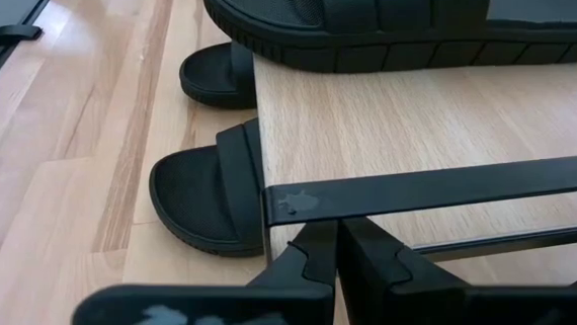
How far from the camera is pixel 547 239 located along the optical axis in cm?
12.0

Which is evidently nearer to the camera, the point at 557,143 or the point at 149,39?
the point at 557,143

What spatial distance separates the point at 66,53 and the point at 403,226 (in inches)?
18.30

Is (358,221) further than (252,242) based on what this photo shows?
No

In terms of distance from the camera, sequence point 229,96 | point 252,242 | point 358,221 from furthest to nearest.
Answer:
point 229,96 > point 252,242 > point 358,221

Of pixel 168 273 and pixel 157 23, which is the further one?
pixel 157 23

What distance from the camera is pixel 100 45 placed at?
16.71 inches

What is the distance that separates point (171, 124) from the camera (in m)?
0.336

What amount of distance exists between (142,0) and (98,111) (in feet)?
0.819

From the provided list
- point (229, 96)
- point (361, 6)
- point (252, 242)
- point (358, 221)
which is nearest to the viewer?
point (358, 221)

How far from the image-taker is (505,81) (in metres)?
0.177

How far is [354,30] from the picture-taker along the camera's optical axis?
0.151m

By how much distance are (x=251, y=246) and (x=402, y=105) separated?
0.141m

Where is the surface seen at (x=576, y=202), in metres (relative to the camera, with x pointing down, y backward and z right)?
(0.016, -0.125, 0.117)

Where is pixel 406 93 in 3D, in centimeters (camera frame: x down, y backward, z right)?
(-3.7, -17.0, 6.3)

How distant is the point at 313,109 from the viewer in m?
0.161

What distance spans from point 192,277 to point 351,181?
184 millimetres

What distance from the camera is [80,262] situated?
24.7 centimetres

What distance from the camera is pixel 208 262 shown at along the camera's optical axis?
0.246 meters

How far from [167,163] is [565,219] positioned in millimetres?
261

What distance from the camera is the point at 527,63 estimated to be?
0.594 feet

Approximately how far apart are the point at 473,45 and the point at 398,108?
0.175 feet

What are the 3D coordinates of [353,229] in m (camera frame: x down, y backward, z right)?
(0.017, -0.082, 0.017)
